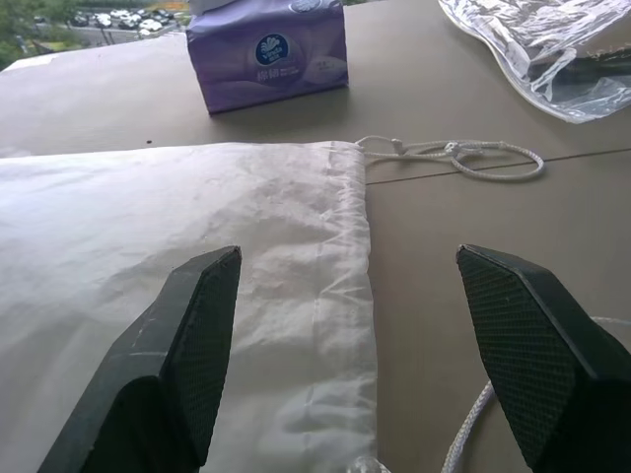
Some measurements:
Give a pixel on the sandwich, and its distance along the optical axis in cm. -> not in frame
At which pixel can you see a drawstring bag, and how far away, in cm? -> [176, 226], 18.4 cm
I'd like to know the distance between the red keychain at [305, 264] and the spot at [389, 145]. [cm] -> red keychain not visible
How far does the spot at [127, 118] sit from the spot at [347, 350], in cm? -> 28.3
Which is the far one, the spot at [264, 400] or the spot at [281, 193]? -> spot at [281, 193]
